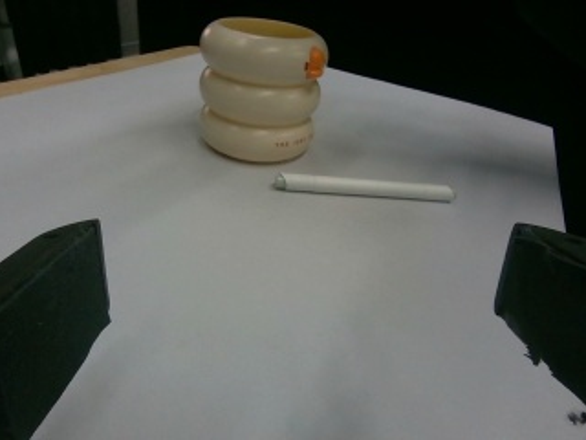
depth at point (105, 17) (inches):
90
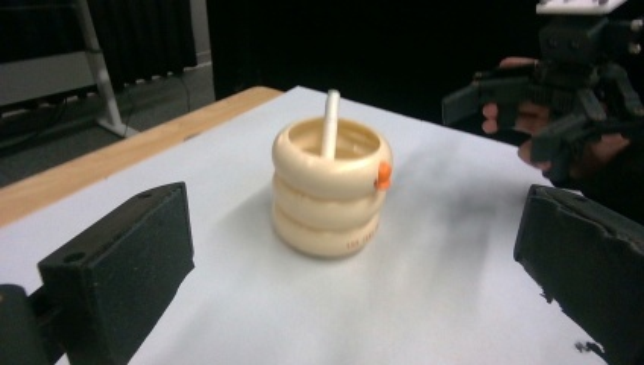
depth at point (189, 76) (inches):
94
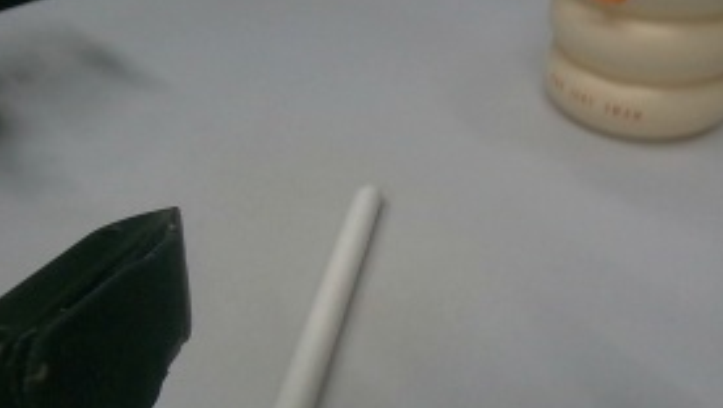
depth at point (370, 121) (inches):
13
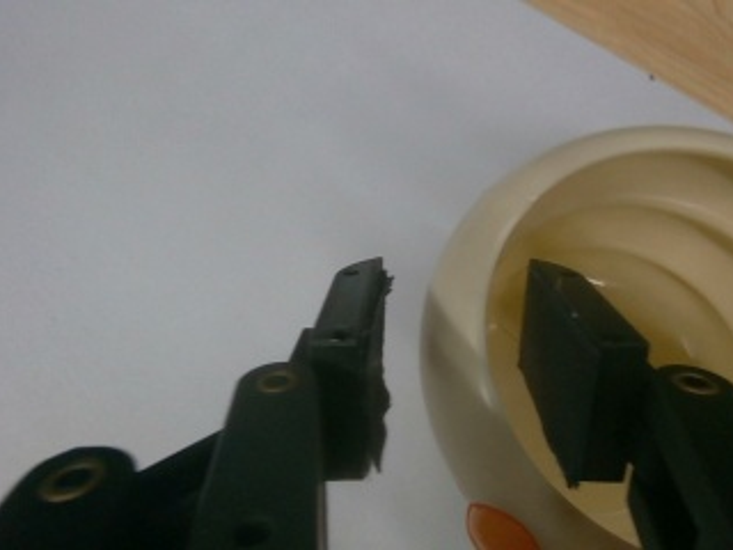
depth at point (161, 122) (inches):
10
